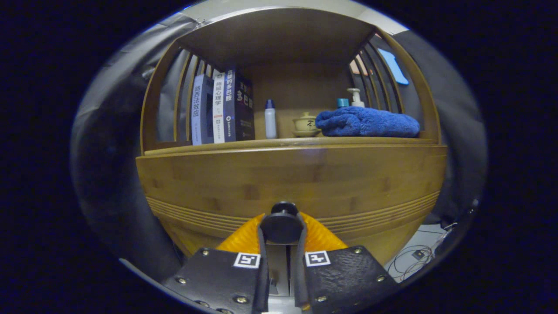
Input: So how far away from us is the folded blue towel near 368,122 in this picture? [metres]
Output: 0.163 m.
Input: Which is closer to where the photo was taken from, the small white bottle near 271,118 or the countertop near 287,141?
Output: The countertop.
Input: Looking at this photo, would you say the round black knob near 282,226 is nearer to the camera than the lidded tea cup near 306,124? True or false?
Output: True.
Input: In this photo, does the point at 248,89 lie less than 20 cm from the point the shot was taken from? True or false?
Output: False.
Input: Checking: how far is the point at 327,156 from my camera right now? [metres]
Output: 0.141 m.
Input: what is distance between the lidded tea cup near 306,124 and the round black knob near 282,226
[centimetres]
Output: 32.4 cm.
